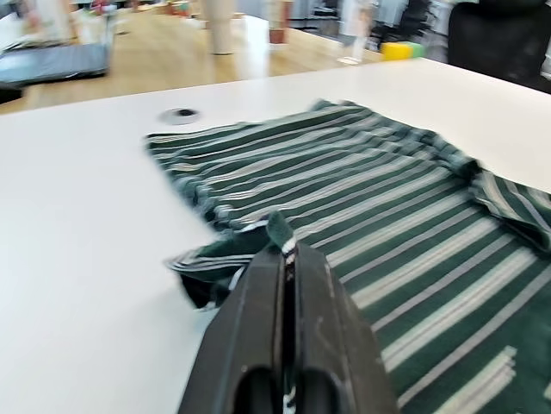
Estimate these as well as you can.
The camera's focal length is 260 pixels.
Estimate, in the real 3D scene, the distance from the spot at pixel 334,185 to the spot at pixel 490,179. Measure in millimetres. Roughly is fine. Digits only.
139

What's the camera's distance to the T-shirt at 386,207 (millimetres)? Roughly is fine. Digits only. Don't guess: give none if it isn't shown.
223

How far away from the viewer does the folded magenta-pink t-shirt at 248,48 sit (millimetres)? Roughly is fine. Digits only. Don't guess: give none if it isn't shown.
none

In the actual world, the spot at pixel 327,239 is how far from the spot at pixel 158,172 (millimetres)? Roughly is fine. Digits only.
176

